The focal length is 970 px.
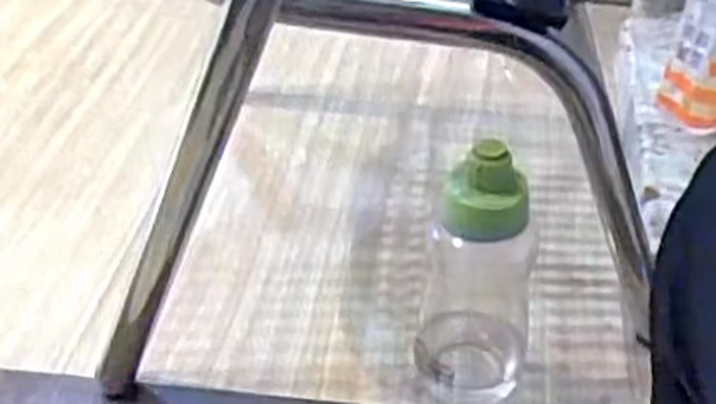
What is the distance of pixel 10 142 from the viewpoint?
3.983 feet

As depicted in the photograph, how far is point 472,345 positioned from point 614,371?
0.152 metres

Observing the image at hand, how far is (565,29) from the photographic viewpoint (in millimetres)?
763

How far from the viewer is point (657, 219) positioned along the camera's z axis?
1021 mm

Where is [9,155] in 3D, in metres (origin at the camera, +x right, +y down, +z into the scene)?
(-0.414, -0.055, 1.199)

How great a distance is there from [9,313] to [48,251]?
9.1cm

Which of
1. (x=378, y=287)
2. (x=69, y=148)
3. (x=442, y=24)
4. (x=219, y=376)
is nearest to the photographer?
(x=442, y=24)

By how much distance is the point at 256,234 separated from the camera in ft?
3.719

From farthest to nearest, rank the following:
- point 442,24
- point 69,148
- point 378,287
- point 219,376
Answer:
1. point 69,148
2. point 378,287
3. point 219,376
4. point 442,24

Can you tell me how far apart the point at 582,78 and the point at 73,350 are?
1.944ft

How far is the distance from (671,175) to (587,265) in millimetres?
143

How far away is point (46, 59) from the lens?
1547 millimetres

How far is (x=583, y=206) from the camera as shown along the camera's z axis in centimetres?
119.3

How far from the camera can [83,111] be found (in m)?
1.289

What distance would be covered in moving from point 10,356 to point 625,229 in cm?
64.1

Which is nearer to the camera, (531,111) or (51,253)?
(51,253)

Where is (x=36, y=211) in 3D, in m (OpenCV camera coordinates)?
(-0.371, 0.011, 1.164)

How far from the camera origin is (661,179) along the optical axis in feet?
3.601

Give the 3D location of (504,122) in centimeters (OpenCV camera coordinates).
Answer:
(20.3, -11.1, 133.2)

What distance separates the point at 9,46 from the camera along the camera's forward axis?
60.93 inches

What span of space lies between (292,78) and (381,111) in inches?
6.11

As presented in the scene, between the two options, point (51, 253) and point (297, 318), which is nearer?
point (297, 318)

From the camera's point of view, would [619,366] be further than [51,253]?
No
